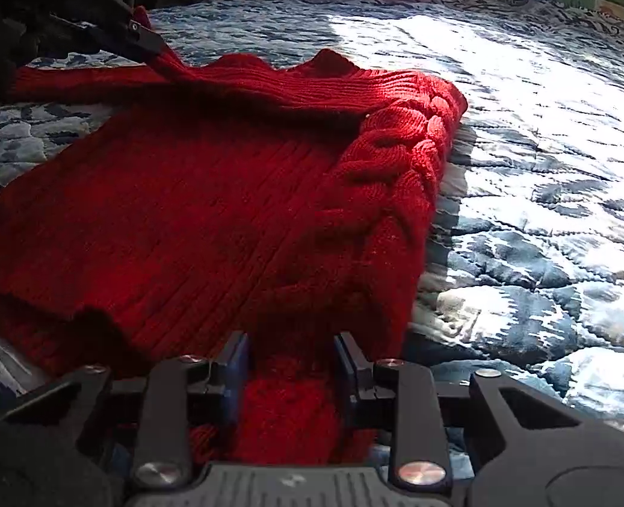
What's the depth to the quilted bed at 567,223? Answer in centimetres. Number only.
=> 24.5
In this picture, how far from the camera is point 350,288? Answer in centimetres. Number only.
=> 14.5
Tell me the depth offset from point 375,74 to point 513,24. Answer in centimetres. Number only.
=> 70.2
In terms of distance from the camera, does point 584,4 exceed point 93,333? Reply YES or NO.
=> YES.
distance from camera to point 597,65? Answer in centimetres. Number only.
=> 76.6
